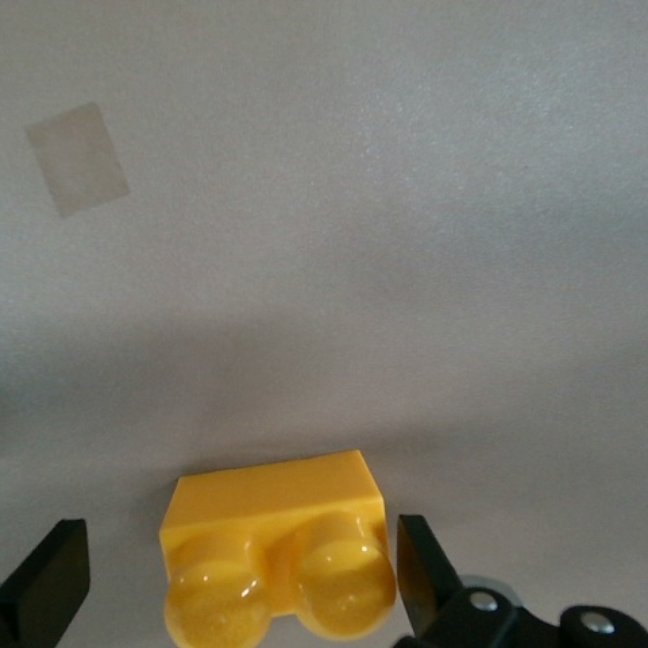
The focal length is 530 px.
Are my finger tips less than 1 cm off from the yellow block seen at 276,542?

No.

